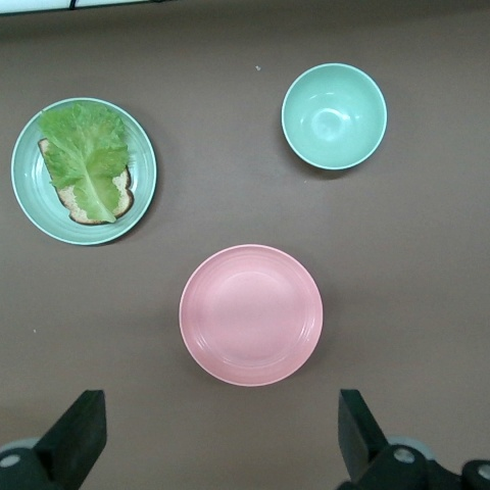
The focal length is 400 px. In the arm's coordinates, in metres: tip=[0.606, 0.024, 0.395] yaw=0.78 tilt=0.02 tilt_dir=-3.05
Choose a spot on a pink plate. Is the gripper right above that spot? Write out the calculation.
Pink plate: at (251, 315)
Where the gripper would land: (245, 272)
Gap right in the picture: about 0.007 m
Gap up in the picture: about -0.064 m
Picture right, in the arm's axes = (cos(yaw), sin(yaw)) = (cos(0.78), sin(0.78)) = (0.711, 0.703)
Picture up, in the arm's axes = (-sin(yaw), cos(yaw)) = (-0.703, 0.711)
Move = gap right * picture right + gap up * picture up = 0.007 * (0.711, 0.703) + (-0.064) * (-0.703, 0.711) = (0.050, -0.041) m
New position = tip + move = (0.606, 0.024) + (0.050, -0.041) = (0.656, -0.017) m
Length of the move = sqrt(0.050^2 + (-0.041)^2) = 0.065 m
Lined up (within 0.02 m)? 0.065 >= 0.02, so no
